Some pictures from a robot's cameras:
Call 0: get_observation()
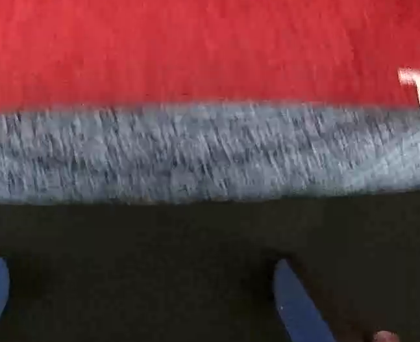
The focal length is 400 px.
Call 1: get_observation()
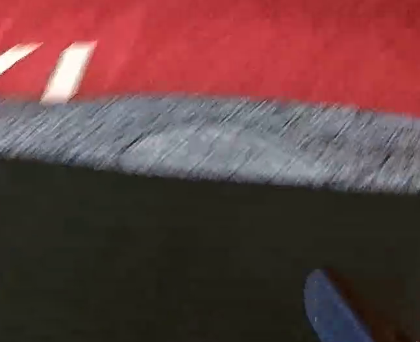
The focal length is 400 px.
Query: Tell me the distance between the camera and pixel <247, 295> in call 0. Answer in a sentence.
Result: It's about 129 millimeters away.
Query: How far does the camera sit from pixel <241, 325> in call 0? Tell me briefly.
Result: 126 millimeters or so.
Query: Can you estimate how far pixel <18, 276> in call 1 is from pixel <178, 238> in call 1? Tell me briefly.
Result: Around 72 millimeters.
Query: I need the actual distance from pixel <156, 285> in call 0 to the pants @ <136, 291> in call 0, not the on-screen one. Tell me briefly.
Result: Estimated: 7 millimeters.
